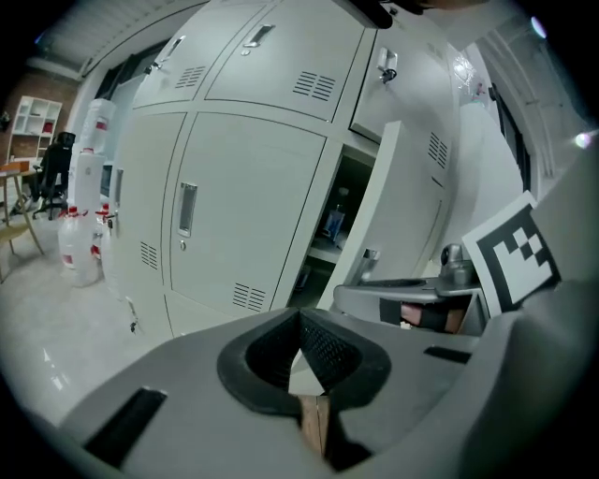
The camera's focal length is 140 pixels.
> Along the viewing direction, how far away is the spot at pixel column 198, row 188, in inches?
8.7 inches
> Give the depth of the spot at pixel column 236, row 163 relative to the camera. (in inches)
8.4 inches
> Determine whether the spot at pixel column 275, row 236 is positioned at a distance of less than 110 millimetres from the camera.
No
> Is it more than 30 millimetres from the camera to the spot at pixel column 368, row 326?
Yes
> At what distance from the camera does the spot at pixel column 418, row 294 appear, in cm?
7.0 centimetres
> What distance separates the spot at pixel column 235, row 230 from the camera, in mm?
243 millimetres
